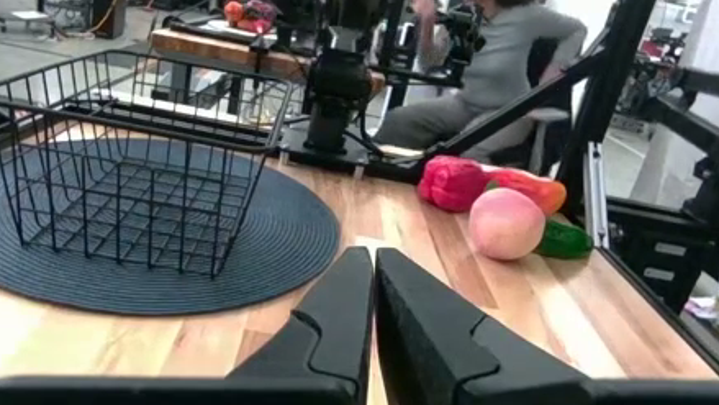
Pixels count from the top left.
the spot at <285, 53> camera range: 177.1 cm
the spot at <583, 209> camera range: 77.8 cm
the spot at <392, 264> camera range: 9.6 cm
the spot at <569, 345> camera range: 47.5 cm
